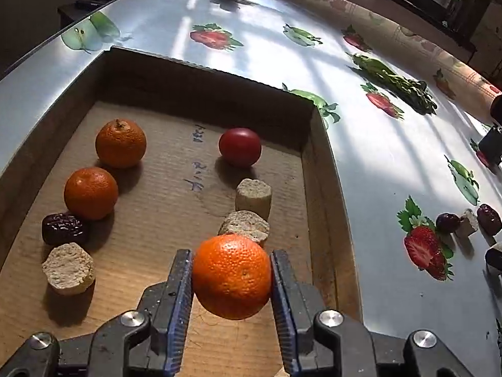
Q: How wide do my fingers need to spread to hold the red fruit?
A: 0.033 m
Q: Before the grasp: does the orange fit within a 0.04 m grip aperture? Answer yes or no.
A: yes
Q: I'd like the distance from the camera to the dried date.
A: 0.154 m
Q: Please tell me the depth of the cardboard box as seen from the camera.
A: 0.257 m
